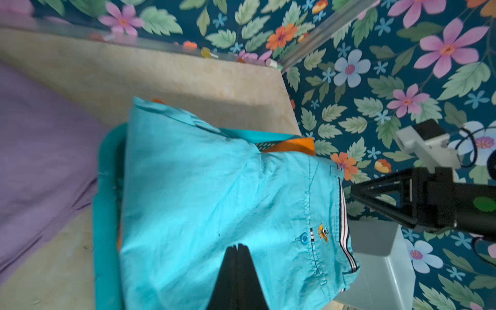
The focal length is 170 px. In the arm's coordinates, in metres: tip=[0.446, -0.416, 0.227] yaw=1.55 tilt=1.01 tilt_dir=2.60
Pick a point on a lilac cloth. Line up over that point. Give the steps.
Lilac cloth: at (50, 134)
Going straight down, the gripper lands at: (188, 242)
Error right in the image ≈ -0.129 m
Error up in the image ≈ 0.106 m
Image right, in the arm's axes = (cos(yaw), sin(yaw)) = (cos(1.55), sin(1.55)) = (0.021, 1.000)
Image up, in the arm's axes = (-sin(yaw), cos(yaw)) = (-1.000, 0.021)
Move = error right × image right + error up × image up = -0.129 × (0.021, 1.000) + 0.106 × (-1.000, 0.021) = (-0.109, -0.127) m
Target = tip + move = (0.446, -0.416) + (-0.109, -0.127) = (0.337, -0.543) m
Distance to move = √((-0.109)² + (-0.127)²) = 0.167 m
Lined up before moving (within 0.02 m)? 0.167 ≥ 0.02, so no
